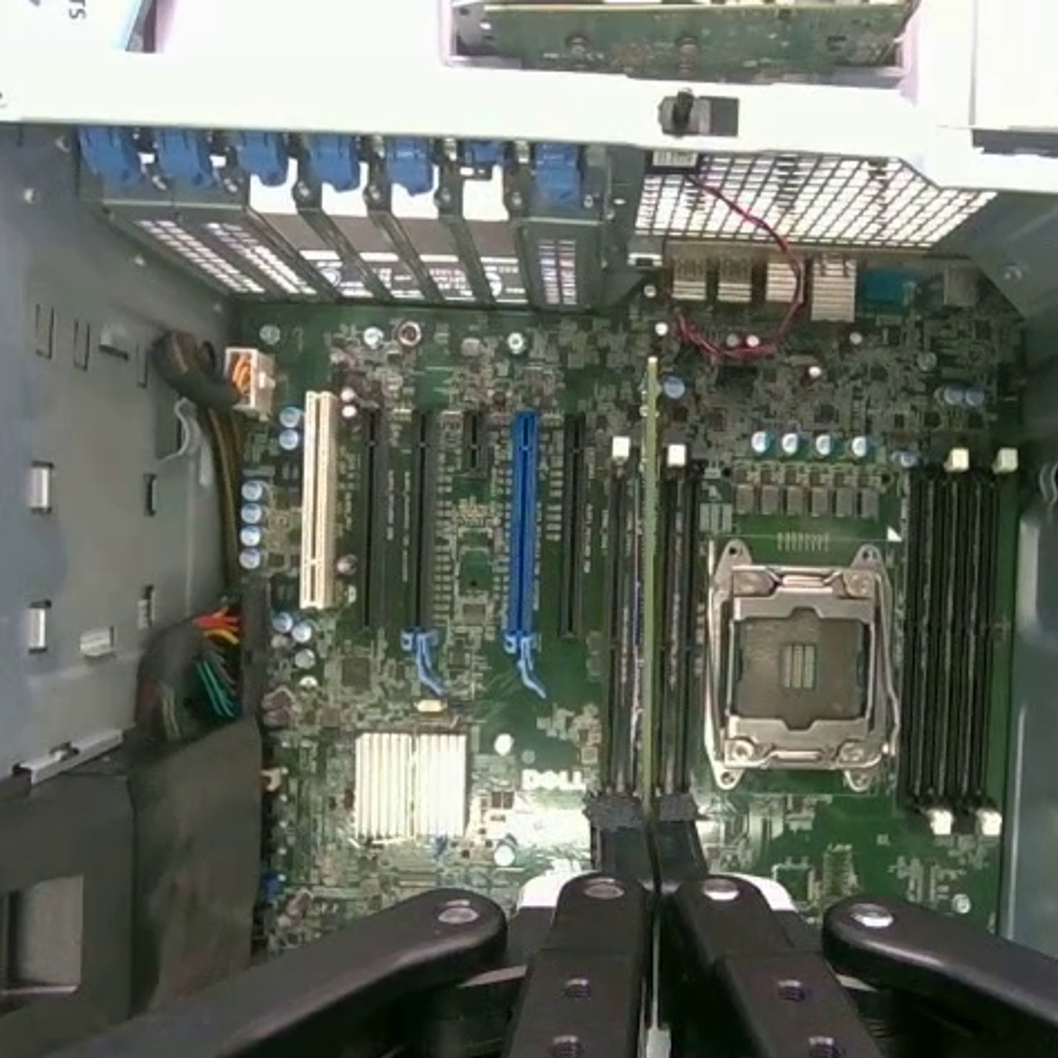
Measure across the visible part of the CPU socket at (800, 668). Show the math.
Real size ≈ 8.3 cm
Edge pixels: (800, 567), (800, 768)
Size in pixels = 768 − 567 = 201 px
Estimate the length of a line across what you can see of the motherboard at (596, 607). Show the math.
Real size ≈ 30.5 cm
Edge pixels: (270, 619), (1010, 594)
Size in pixels = √((1010 − 270)² + (619 − 594)²) = 740 px
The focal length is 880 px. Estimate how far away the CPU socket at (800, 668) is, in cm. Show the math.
Depth = focal length × real size ÷ size in pixels = 880 × 8.3 ÷ 201 = 36.3 cm
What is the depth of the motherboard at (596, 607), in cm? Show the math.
Depth = focal length × real size ÷ size in pixels = 880 × 30.5 ÷ 740 = 36.3 cm
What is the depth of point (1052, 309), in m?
0.305
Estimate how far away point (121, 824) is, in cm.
24.2
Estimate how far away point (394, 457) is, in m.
0.358
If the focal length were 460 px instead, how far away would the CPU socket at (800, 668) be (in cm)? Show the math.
Depth = focal length × real size ÷ size in pixels = 460 × 8.3 ÷ 201 = 19.0 cm
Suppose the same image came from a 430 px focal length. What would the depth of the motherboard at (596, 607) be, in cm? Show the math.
Depth = focal length × real size ÷ size in pixels = 430 × 30.5 ÷ 740 = 17.7 cm
